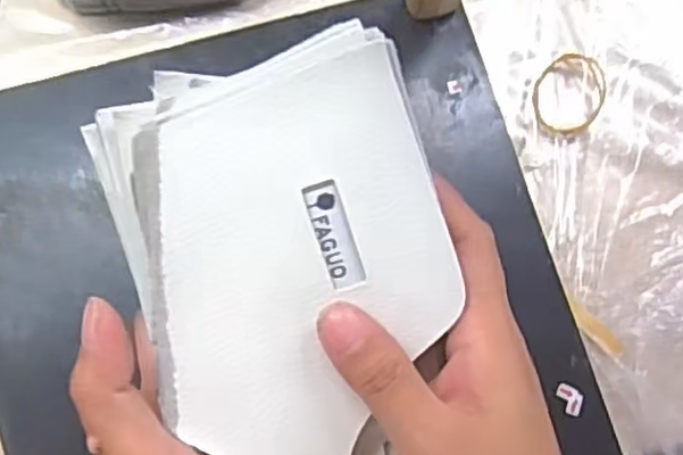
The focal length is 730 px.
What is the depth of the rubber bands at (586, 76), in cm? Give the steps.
Edge pixels: (568, 52), (568, 139)
Real size: about 5.2 cm
Size in pixels = 139 - 52 = 87 px
Distance = focal length * real size / size in pixels = 730 * 5.2 / 87 = 43.6 cm
